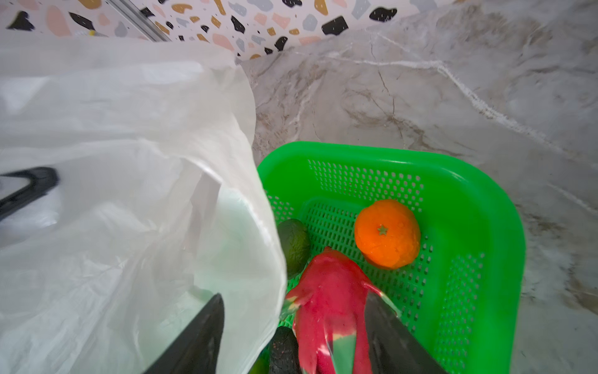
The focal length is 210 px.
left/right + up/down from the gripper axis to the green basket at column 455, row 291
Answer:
5.7 inches right, 3.0 inches down
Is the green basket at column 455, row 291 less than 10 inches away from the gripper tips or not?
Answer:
yes
